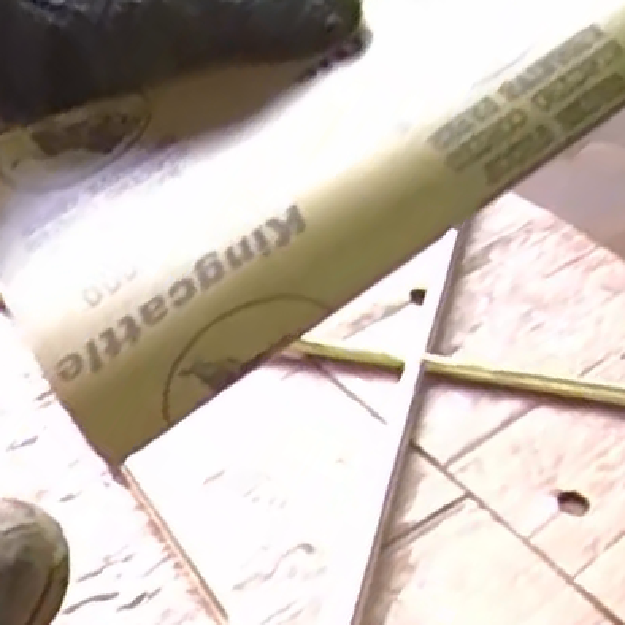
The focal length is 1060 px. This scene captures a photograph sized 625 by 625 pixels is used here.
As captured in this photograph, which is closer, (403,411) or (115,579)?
(115,579)

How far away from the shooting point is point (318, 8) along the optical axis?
353mm

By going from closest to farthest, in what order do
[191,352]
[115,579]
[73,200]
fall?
[191,352] < [73,200] < [115,579]

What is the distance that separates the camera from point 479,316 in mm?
869

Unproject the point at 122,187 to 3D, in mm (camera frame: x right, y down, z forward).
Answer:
(-63, -41, 345)

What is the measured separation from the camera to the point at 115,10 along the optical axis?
0.35m

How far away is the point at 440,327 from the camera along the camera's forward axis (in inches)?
34.19

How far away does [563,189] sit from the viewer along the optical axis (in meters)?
0.98

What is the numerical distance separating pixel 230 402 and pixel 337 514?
122 mm

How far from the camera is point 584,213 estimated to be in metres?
1.00

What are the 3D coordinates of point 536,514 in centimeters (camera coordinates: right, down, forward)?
(15.3, 13.8, 74.1)

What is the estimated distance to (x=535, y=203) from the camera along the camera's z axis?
3.291 ft

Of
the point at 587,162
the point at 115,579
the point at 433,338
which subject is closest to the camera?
the point at 115,579

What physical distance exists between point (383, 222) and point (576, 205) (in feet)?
2.35

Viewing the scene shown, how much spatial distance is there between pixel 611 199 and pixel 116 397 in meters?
0.78

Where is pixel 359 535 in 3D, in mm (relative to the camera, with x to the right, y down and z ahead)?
(31, 147, 711)

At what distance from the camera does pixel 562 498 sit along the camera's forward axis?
0.75 meters

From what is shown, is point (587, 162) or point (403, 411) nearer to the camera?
point (403, 411)

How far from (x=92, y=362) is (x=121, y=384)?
0.01m

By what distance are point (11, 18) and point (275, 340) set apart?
149 millimetres

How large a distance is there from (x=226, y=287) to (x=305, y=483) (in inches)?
17.41

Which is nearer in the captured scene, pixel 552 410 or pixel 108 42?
pixel 108 42

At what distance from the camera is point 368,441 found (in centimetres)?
77.2
